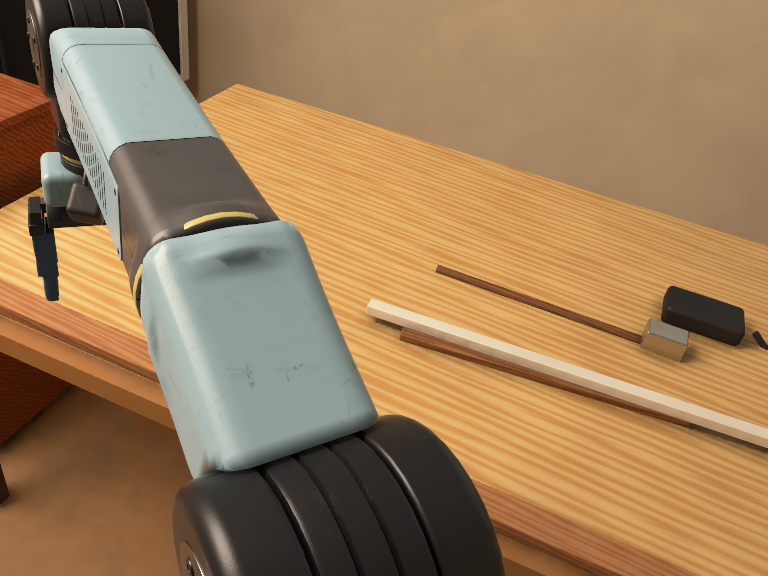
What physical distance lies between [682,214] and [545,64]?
956mm

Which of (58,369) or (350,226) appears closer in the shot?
(58,369)

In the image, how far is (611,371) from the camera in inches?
57.90

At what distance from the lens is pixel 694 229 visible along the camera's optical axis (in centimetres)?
203.2

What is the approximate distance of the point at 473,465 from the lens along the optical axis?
1217mm

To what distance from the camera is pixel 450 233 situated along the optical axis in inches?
71.86

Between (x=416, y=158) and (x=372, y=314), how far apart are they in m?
0.828

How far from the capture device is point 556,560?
1.089m

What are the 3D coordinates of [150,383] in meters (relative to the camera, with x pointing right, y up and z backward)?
(-0.427, -0.175, -1.265)

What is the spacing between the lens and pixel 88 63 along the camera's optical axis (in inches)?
17.21

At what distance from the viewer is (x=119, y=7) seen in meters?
0.512

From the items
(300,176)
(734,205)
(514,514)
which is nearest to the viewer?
(514,514)

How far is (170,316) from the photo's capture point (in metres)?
0.299

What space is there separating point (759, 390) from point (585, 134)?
1.989 m

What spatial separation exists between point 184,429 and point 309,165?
1.760 metres

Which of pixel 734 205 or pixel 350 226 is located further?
pixel 734 205

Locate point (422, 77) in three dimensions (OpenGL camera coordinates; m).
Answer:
(0.189, 1.034, -3.397)

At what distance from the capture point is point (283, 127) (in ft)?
7.204

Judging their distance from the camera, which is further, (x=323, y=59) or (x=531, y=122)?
(x=323, y=59)

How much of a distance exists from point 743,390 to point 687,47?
6.324 ft

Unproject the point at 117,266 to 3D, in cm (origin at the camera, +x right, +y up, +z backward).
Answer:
(-58.7, 4.7, -152.2)

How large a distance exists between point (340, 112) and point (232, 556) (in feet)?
11.783

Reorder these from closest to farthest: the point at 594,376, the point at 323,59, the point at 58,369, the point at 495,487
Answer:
the point at 495,487
the point at 58,369
the point at 594,376
the point at 323,59
